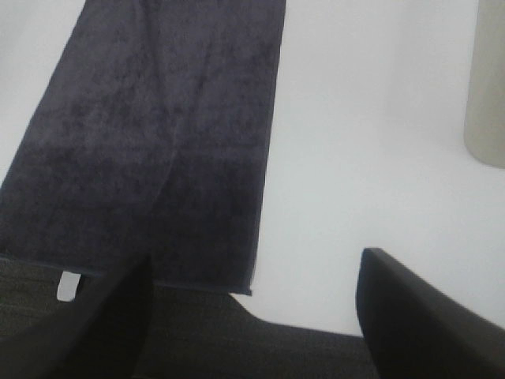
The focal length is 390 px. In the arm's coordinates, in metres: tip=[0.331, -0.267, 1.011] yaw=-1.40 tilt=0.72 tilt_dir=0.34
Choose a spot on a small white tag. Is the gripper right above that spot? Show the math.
Small white tag: pixel (68, 285)
Spot straight below the gripper: (285, 305)
Error right in the picture ≈ -0.219 m
Error up in the picture ≈ 0.019 m
Picture right, in the arm's axes = (cos(yaw), sin(yaw)) = (cos(-1.40), sin(-1.40)) = (0.170, -0.985)
Picture up, in the arm's axes = (-sin(yaw), cos(yaw)) = (0.985, 0.170)
Move = error right × picture right + error up × picture up = -0.219 × (0.170, -0.985) + 0.019 × (0.985, 0.170) = (-0.019, 0.219) m
Goal = tip + move = (0.331, -0.267) + (-0.019, 0.219) = (0.312, -0.048) m
Length of the move = √((-0.019)² + 0.219²) = 0.220 m
Lined up (within 0.02 m)? 0.220 ≥ 0.02, so no
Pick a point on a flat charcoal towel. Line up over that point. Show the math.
Flat charcoal towel: pixel (158, 142)
Spot straight below the gripper: (285, 305)
Error right in the picture ≈ -0.141 m
Error up in the picture ≈ 0.178 m
Picture right, in the arm's axes = (cos(yaw), sin(yaw)) = (cos(-1.40), sin(-1.40)) = (0.170, -0.985)
Picture up, in the arm's axes = (-sin(yaw), cos(yaw)) = (0.985, 0.170)
Move = error right × picture right + error up × picture up = -0.141 × (0.170, -0.985) + 0.178 × (0.985, 0.170) = (0.151, 0.169) m
Goal = tip + move = (0.331, -0.267) + (0.151, 0.169) = (0.482, -0.098) m
Length of the move = √(0.151² + 0.169²) = 0.227 m
Lined up to begin with (within 0.02 m)? 0.227 ≥ 0.02, so no
